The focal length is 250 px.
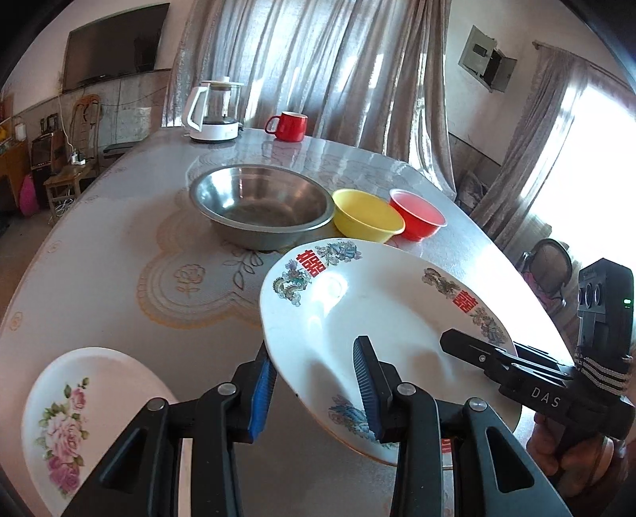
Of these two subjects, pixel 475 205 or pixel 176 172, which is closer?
pixel 176 172

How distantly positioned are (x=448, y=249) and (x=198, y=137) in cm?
62.6

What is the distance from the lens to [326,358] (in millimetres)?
131

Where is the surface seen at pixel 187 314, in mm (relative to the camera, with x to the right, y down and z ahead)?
(-113, 32, 191)

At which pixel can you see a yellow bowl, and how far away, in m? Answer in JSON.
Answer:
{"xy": [367, 214], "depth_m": 0.378}

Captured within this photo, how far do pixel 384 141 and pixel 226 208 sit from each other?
169.1cm

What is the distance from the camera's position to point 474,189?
83.98 inches

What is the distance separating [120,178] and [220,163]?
0.686 feet

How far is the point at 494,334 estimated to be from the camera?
0.514 feet

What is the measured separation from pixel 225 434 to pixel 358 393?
8.0cm

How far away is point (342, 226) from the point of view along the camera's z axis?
0.326m

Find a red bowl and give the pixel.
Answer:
(417,212)

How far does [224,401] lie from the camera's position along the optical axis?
0.228ft

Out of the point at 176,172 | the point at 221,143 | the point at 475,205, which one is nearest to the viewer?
the point at 176,172

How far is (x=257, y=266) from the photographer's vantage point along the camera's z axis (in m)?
0.256

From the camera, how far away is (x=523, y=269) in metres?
1.426

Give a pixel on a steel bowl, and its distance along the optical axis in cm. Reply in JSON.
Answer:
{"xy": [262, 203], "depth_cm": 31.9}

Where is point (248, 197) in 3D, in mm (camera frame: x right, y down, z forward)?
(-91, -108, 310)

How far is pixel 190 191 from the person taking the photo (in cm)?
23.3

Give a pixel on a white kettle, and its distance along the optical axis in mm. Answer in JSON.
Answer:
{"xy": [214, 111], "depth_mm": 459}
